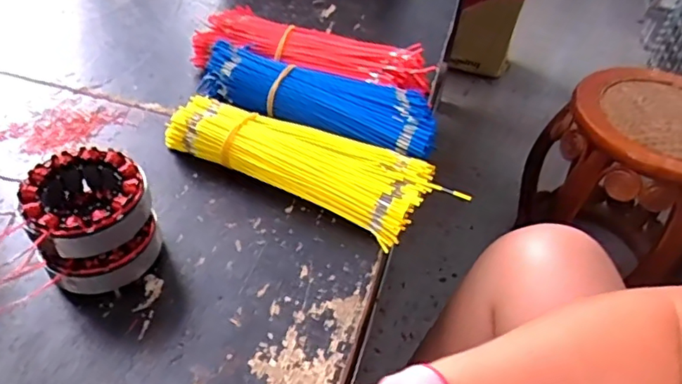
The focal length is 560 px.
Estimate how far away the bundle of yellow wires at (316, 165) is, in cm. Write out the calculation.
Endpoints: (165, 130), (470, 199)
Actual span: about 29.1 cm
Span in the image = sqrt((470 - 165)^2 + (199 - 130)^2) = 313 px
Distance from the camera = focal length * actual span / span in the image = 560 * 29.1 / 313 = 52.1 cm
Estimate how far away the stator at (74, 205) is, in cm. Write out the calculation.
Endpoints: (16, 195), (151, 196)
Actual span: about 10.2 cm
Span in the image = sqrt((151 - 16)^2 + (196 - 195)^2) = 135 px
Distance from the camera = focal length * actual span / span in the image = 560 * 10.2 / 135 = 42.3 cm
